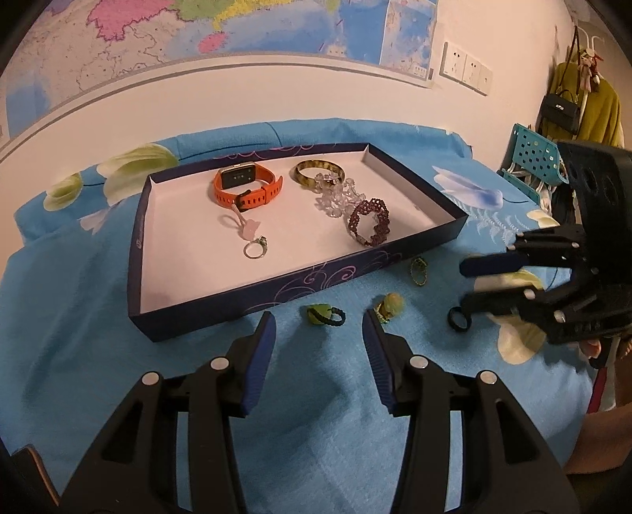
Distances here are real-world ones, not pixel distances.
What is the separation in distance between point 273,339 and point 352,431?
68 mm

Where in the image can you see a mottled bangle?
(319,173)

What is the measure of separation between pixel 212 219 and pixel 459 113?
62.9cm

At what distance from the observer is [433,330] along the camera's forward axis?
0.507 feet

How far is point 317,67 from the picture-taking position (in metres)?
0.289

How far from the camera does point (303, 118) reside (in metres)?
0.342

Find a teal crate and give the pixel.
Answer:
[531, 152]

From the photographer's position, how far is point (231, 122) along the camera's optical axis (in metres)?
0.296

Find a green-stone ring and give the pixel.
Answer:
[326,315]

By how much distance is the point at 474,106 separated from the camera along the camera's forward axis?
0.475 m

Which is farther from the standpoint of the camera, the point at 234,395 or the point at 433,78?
the point at 433,78

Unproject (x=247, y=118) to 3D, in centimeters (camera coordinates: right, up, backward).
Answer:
(-10.1, 19.7, -30.3)

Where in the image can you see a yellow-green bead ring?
(389, 307)

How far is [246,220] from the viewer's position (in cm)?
21.4

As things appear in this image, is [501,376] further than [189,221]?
No

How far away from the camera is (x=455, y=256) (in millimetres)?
214

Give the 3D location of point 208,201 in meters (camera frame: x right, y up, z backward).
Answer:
(-0.112, 0.054, -0.228)

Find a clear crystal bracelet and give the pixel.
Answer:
(336, 198)

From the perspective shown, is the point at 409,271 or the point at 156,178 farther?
the point at 156,178

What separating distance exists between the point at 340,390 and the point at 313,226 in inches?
5.57

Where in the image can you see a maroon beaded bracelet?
[369, 222]

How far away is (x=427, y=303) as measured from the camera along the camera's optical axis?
0.561 feet

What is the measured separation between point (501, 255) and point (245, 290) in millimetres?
184
